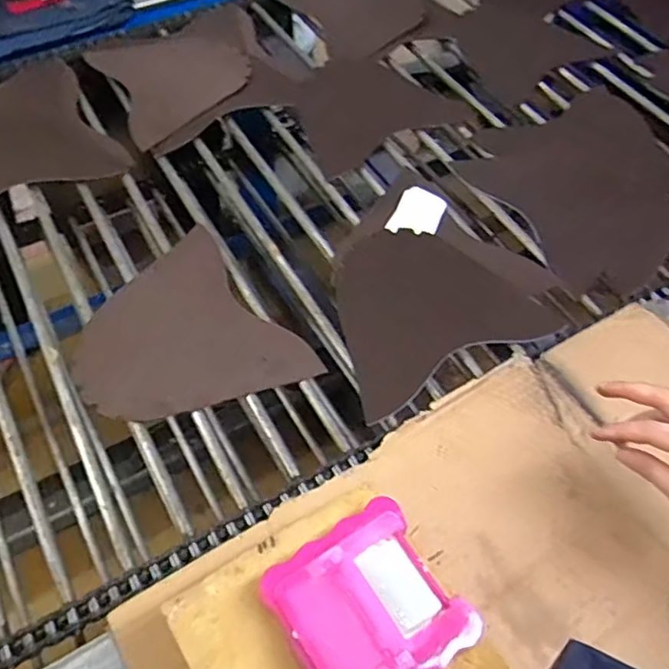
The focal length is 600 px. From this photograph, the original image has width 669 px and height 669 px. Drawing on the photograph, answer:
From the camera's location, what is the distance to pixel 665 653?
476mm

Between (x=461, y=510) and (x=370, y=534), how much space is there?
0.17 metres

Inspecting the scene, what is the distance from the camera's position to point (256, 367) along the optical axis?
25.23 inches

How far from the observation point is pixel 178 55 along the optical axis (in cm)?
92.7

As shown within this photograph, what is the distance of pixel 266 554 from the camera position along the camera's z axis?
418 millimetres

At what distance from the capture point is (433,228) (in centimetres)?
73.7

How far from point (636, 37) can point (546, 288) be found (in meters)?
0.55

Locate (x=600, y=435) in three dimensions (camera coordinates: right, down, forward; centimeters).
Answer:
(20.1, 7.6, 45.8)

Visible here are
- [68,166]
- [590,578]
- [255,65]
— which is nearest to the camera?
[590,578]

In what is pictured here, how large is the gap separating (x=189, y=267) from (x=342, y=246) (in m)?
0.18

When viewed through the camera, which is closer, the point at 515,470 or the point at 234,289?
the point at 515,470

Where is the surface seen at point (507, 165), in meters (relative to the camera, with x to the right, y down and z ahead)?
(0.232, -0.227, 0.826)

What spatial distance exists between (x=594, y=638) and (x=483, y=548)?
0.11 metres

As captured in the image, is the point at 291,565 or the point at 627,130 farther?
the point at 627,130

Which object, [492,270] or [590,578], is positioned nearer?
[590,578]

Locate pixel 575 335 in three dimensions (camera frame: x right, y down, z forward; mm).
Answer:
(252, 2, 638)

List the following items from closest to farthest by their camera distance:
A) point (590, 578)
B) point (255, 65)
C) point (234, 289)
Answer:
1. point (590, 578)
2. point (234, 289)
3. point (255, 65)

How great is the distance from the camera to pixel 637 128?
84.3cm

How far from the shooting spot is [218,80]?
0.91 m

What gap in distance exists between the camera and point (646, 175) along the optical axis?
2.634 feet

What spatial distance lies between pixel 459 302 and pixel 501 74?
56.3cm

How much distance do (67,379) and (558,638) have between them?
0.52m

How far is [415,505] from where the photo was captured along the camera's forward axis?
0.54 meters
